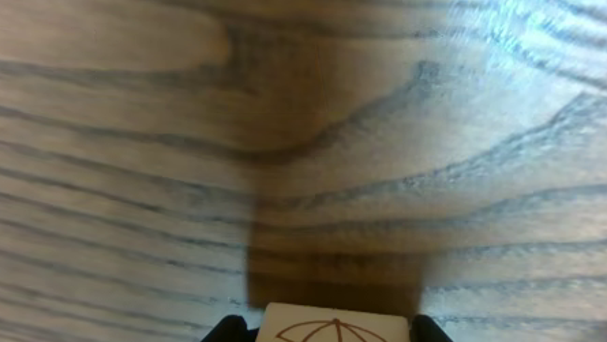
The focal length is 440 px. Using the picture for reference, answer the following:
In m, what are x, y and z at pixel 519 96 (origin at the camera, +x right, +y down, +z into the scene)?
(0.040, -0.014, 0.080)

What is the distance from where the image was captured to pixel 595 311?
92 mm

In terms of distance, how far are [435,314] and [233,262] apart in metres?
0.047

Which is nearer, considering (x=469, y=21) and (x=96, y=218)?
(x=469, y=21)

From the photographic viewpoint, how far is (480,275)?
93 mm

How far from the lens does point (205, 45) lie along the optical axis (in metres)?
0.085

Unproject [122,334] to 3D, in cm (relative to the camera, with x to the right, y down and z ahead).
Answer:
(-4.5, 4.1, 11.1)

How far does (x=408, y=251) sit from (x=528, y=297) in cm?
2.8

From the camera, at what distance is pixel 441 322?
0.321 ft

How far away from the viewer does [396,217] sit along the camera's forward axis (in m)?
0.091

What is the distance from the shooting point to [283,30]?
0.082m

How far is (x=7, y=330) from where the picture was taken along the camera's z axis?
0.379ft

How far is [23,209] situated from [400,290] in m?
0.088

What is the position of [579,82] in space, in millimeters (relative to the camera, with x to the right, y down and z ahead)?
(50, -16, 78)

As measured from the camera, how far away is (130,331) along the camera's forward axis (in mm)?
110

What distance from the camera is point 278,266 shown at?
9.9 cm

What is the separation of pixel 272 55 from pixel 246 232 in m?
0.038

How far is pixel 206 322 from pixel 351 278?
37mm

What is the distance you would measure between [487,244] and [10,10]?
106 millimetres
